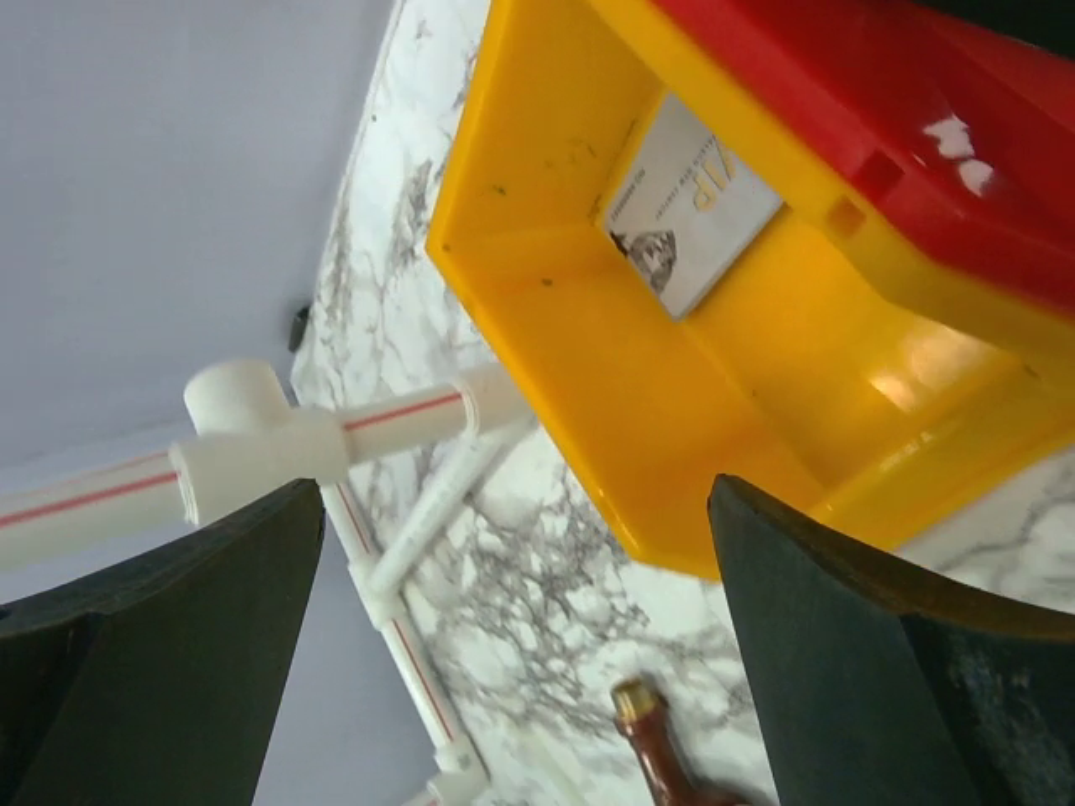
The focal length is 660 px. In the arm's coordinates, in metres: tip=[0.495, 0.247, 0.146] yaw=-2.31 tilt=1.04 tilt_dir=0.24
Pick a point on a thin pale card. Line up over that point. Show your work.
Thin pale card: pixel (689, 209)
Going straight down, the gripper lands at: (829, 384)
Gap right in the picture ≈ -0.054 m
Gap up in the picture ≈ 0.053 m
Picture right, in the arm's axes = (cos(yaw), sin(yaw)) = (cos(-2.31), sin(-2.31)) = (-0.674, -0.739)
Picture up, in the arm's axes = (-sin(yaw), cos(yaw)) = (0.739, -0.674)
Move = gap right * picture right + gap up * picture up = -0.054 * (-0.674, -0.739) + 0.053 * (0.739, -0.674) = (0.076, 0.004) m
New position = tip + move = (0.495, 0.247) + (0.076, 0.004) = (0.571, 0.251) m
Distance to move = sqrt(0.076^2 + 0.004^2) = 0.076 m
Lined up before moving (within 0.02 m)? 0.076 >= 0.02, so no
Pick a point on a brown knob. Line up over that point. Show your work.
Brown knob: pixel (640, 706)
Going straight down, the gripper lands at: (829, 384)
Gap right in the picture ≈ -0.066 m
Gap up in the picture ≈ -0.185 m
Picture right, in the arm's axes = (cos(yaw), sin(yaw)) = (cos(-2.31), sin(-2.31)) = (-0.674, -0.739)
Picture up, in the arm's axes = (-sin(yaw), cos(yaw)) = (0.739, -0.674)
Move = gap right * picture right + gap up * picture up = -0.066 * (-0.674, -0.739) + (-0.185) * (0.739, -0.674) = (-0.092, 0.173) m
New position = tip + move = (0.495, 0.247) + (-0.092, 0.173) = (0.403, 0.420) m
Distance to move = sqrt((-0.092)^2 + 0.173^2) = 0.196 m
Lined up before moving (within 0.02 m)? 0.196 >= 0.02, so no
